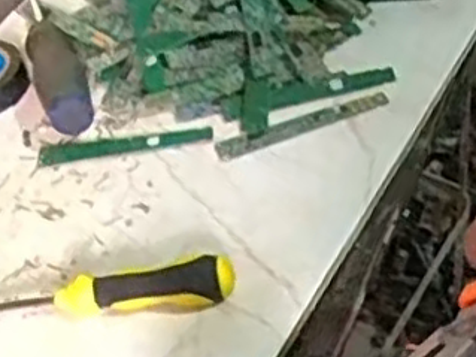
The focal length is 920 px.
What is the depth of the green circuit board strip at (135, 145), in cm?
51.9
